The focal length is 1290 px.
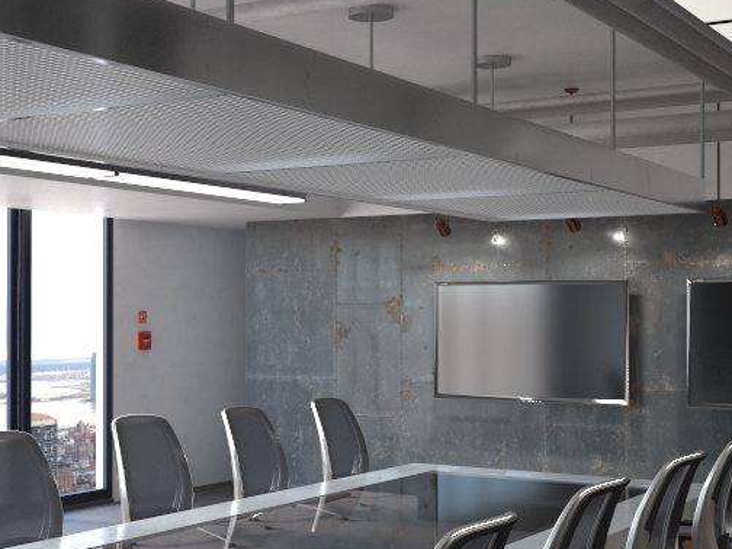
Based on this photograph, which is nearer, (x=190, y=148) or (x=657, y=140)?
(x=190, y=148)

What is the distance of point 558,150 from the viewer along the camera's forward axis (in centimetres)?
572

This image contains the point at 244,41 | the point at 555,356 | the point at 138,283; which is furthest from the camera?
the point at 138,283

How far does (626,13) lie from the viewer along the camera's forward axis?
504cm

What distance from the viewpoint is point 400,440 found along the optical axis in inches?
432

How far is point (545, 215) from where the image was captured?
8291 millimetres

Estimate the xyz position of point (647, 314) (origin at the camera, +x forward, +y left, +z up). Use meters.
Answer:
(9.99, -2.12, -0.31)

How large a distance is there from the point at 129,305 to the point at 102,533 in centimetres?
640

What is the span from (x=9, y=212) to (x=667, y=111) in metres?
5.27

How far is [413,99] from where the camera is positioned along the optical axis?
4.50 meters

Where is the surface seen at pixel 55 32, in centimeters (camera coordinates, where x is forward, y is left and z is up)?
(292, 71, 55)

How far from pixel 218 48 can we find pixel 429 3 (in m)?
3.67

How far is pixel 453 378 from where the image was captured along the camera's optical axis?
1061 centimetres

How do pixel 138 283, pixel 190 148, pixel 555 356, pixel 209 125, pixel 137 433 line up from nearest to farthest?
pixel 209 125
pixel 190 148
pixel 137 433
pixel 555 356
pixel 138 283

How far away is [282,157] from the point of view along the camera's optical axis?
17.0ft

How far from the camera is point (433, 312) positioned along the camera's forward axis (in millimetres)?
10848

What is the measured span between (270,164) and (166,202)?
14.7 ft

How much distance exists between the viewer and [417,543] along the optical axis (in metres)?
5.28

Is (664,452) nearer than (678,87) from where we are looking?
No

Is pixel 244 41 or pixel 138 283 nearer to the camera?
pixel 244 41

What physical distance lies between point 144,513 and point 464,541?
345 centimetres

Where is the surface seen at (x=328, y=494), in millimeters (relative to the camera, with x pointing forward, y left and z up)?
(6701, 195, -1148)

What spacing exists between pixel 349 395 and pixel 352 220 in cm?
153
